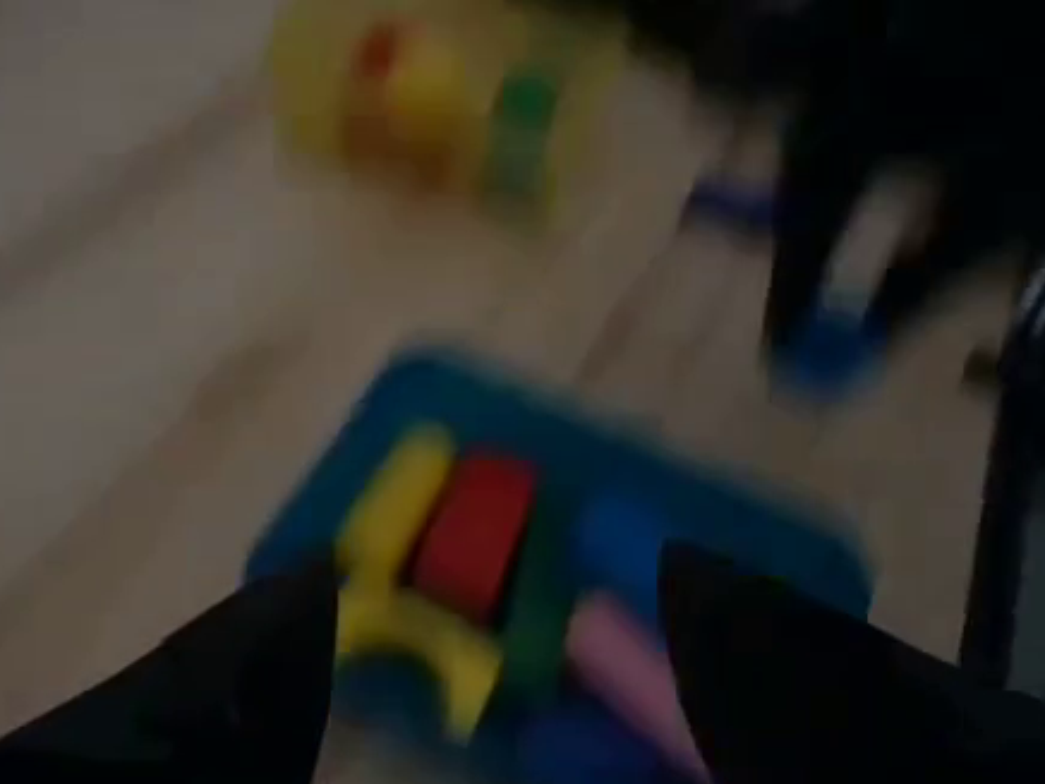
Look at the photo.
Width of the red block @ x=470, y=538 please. The red block @ x=470, y=538 is approximately 0.032 metres in width.
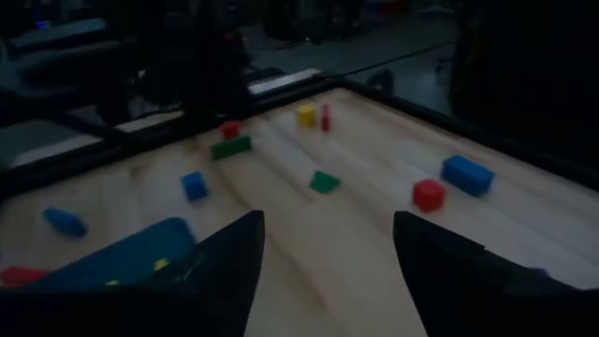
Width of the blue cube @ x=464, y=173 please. The blue cube @ x=464, y=173 is approximately 0.042 metres in width.
